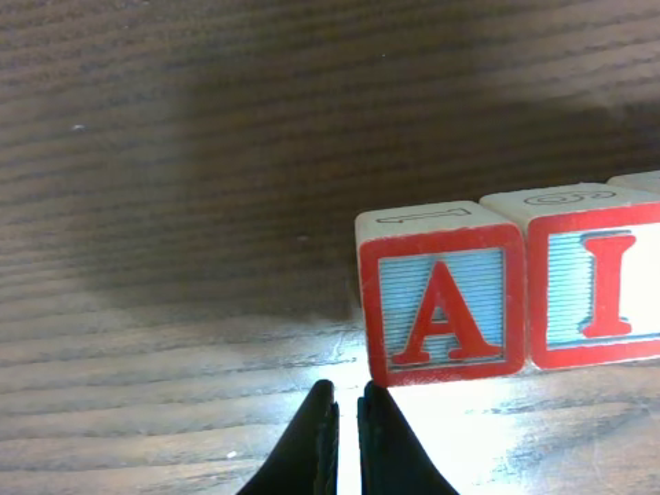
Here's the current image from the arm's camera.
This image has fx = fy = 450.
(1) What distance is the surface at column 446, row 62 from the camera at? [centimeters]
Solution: 10.0 centimeters
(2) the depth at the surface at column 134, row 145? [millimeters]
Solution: 106 millimeters
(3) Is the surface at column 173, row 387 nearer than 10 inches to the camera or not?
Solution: Yes
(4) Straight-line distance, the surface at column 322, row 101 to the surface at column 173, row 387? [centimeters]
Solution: 8.4 centimeters
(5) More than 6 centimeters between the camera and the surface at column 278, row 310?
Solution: Yes
